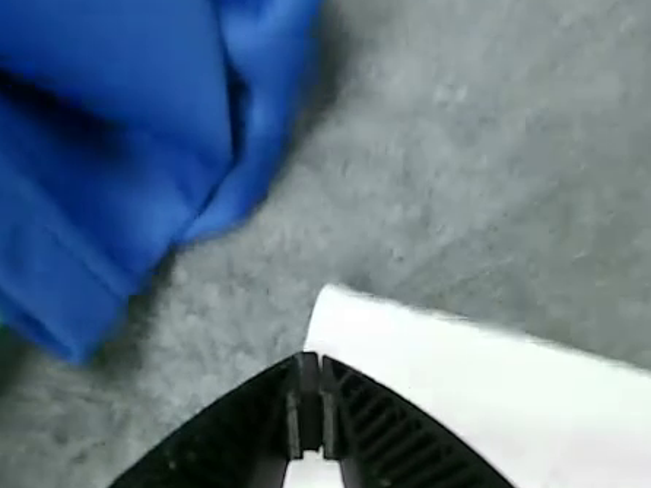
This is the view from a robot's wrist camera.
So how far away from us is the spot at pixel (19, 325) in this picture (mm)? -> 119
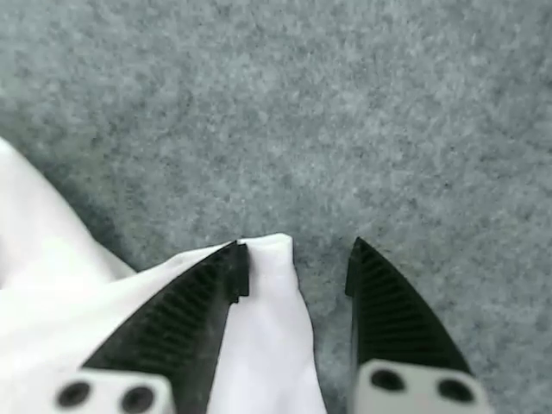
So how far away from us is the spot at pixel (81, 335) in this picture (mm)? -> 125
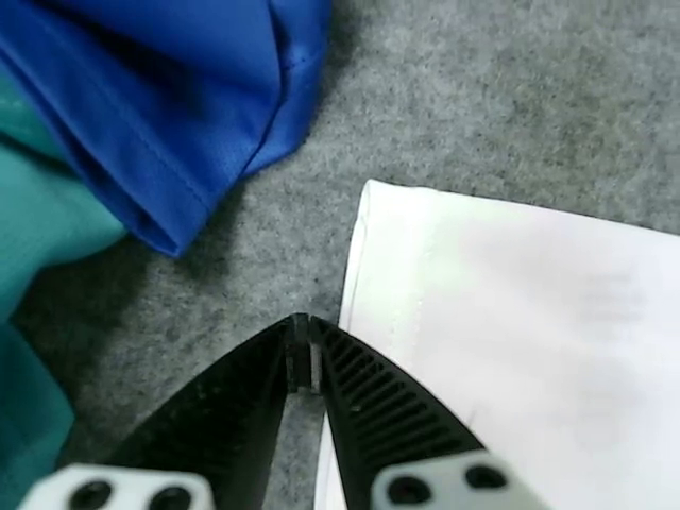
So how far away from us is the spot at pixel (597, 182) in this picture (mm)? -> 141
